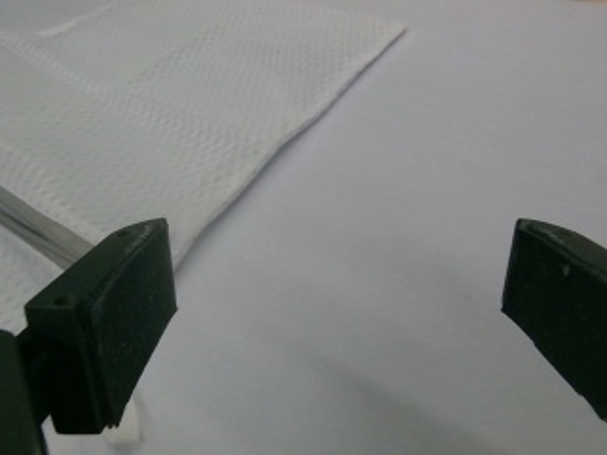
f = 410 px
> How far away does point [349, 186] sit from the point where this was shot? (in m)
Somewhere near 0.214m.
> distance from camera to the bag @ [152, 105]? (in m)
Approximately 0.284m.
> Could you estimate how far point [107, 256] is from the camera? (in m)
That's 0.079m.
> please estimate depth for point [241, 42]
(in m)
The depth is 0.341m.
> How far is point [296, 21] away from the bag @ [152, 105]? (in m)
It's about 0.156m.
